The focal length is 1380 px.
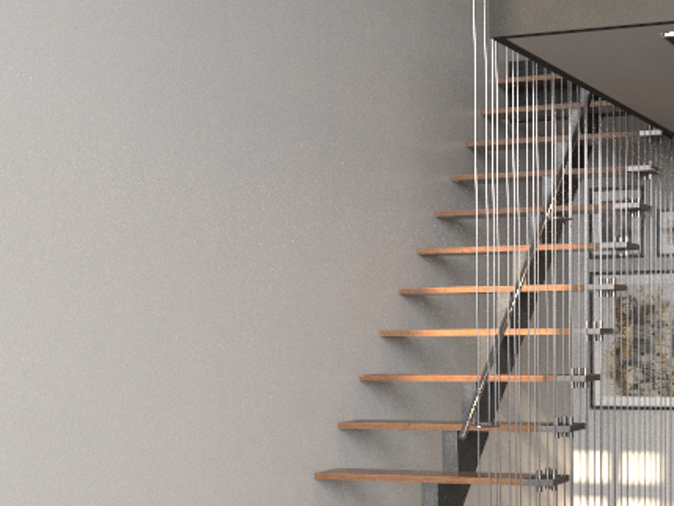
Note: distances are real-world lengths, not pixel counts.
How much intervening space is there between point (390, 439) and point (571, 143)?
5.98ft

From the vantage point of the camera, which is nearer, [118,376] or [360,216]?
[118,376]

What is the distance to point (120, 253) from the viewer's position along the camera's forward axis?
5.23 metres

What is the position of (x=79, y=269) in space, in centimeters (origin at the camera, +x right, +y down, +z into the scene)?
(-89, 7, 501)

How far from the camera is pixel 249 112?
608 centimetres

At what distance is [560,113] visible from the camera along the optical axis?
8.41 metres

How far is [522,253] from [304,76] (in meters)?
1.56

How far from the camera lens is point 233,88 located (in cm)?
598

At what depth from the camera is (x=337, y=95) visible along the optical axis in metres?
6.80

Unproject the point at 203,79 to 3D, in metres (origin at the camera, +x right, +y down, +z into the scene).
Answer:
(-0.52, -0.68, 5.78)

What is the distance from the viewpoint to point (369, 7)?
7.16 metres

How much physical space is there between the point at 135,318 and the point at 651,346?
5.26 meters

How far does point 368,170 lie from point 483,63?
1.77m

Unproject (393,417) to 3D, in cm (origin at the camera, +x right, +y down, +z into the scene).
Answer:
(29, 86, 721)

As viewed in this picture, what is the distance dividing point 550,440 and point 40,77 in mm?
5479

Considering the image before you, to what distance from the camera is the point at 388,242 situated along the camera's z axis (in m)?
7.24

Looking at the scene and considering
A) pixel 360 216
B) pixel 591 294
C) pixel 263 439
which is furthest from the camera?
pixel 591 294

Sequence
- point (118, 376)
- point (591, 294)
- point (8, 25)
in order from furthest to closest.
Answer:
point (591, 294), point (118, 376), point (8, 25)

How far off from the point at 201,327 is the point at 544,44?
1763 mm

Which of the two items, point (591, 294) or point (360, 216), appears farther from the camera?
point (591, 294)

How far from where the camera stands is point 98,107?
517cm

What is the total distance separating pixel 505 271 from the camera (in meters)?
8.73

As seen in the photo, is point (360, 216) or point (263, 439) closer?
point (263, 439)
